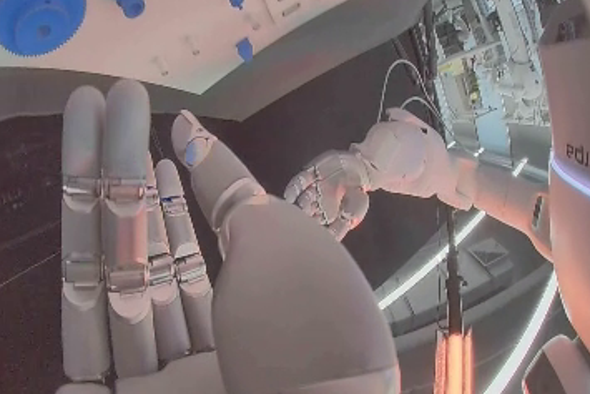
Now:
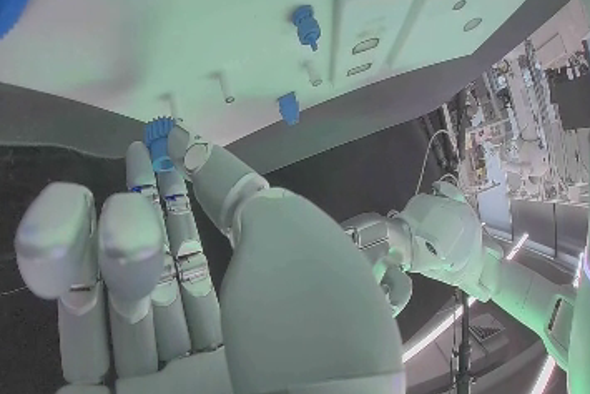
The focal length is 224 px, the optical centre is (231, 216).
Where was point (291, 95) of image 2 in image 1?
[246, 40]
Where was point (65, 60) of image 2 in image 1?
[90, 48]
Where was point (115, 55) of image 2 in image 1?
[120, 40]
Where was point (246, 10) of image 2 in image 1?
out of view
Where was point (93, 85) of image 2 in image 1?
[106, 60]
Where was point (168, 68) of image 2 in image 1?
[152, 41]
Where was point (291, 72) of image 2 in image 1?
[238, 24]
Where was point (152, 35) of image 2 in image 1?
[140, 24]
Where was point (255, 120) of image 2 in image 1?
[222, 66]
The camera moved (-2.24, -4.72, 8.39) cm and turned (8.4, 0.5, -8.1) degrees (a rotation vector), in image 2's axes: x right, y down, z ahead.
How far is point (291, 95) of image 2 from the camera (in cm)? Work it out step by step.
In image 1: (246, 40)
Lens distortion: too large to triangulate
Depth by eye ≈ 21.6 cm
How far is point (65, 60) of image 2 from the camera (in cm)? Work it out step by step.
In image 1: (90, 48)
Lens distortion: too large to triangulate
Depth by eye ≈ 9.0 cm
